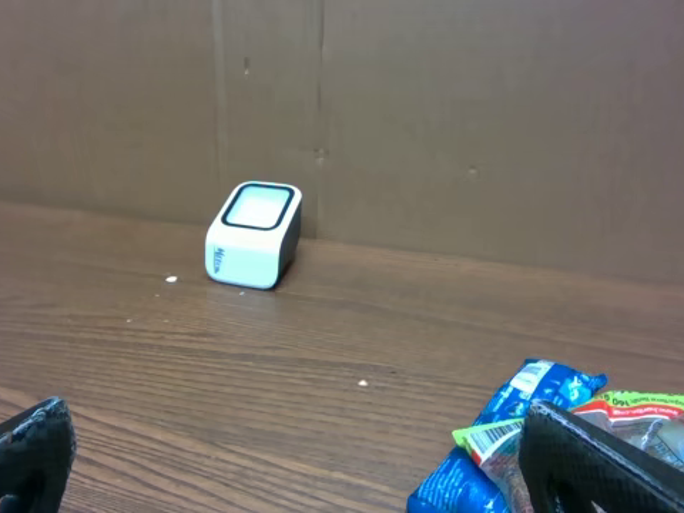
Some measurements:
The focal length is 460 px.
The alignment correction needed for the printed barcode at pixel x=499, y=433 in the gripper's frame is 12.2 cm right and 14.1 cm down.
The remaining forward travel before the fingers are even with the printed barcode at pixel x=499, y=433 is 13.5 cm.
